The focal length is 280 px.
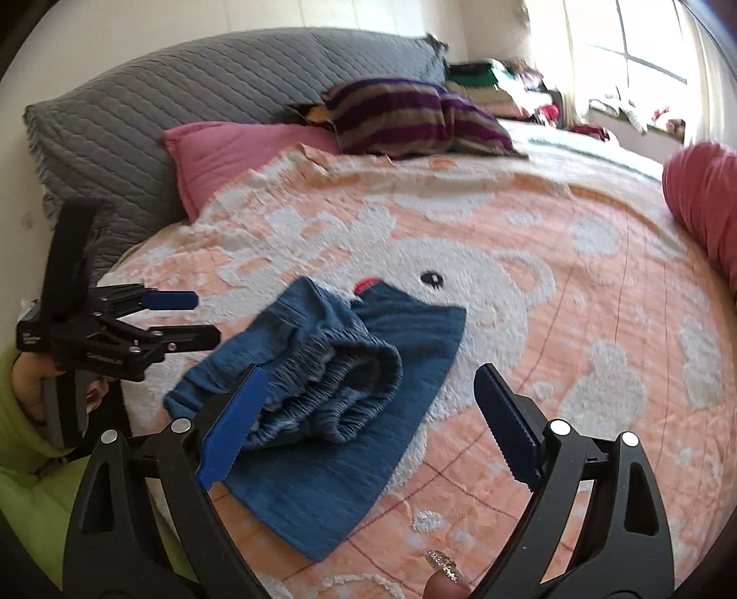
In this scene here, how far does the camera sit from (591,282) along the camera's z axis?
0.917 ft

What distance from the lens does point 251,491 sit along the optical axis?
14.7 centimetres

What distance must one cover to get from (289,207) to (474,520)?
1.965 ft

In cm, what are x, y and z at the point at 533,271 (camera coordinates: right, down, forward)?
(20.9, -2.8, 31.4)

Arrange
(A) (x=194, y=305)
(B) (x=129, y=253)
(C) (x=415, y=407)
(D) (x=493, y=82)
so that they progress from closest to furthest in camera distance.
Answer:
(C) (x=415, y=407) < (A) (x=194, y=305) < (B) (x=129, y=253) < (D) (x=493, y=82)

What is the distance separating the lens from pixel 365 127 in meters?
0.652

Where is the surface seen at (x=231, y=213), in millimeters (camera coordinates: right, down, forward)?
(-303, -180, 560)

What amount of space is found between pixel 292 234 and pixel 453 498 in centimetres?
44.3

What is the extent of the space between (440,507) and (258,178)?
26.41 inches

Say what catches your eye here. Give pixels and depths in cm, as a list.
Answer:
- bulky elastic waistband (341, 387): 17.8 cm

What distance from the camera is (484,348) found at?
0.790 feet

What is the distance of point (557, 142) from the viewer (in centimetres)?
85.7

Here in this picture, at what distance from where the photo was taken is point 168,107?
520 mm

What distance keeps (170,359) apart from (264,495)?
210 millimetres

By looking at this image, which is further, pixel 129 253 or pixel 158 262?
pixel 129 253

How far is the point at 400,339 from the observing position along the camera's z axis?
0.778ft

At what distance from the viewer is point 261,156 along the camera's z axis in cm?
62.7

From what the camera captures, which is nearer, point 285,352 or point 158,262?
point 285,352
